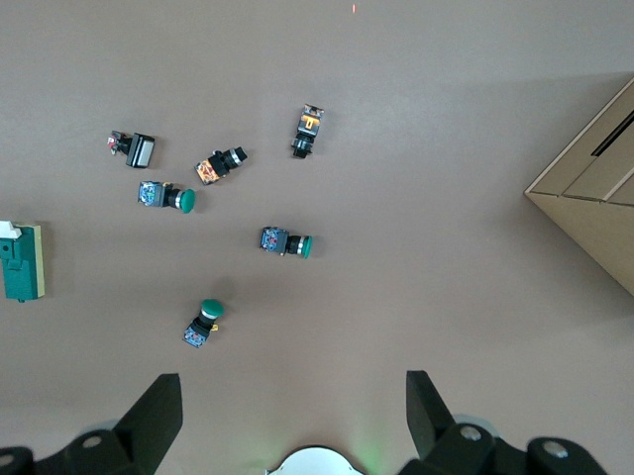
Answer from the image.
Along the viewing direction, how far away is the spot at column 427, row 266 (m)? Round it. I'd say 0.63m.
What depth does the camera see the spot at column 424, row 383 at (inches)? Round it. Somewhere near 5in.
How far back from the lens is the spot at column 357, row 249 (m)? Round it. 0.63m.
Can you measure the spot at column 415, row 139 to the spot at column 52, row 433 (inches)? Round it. Around 32in, point to point.
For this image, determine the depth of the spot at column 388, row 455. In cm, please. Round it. About 70cm from the camera.
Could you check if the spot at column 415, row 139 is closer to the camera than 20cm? no
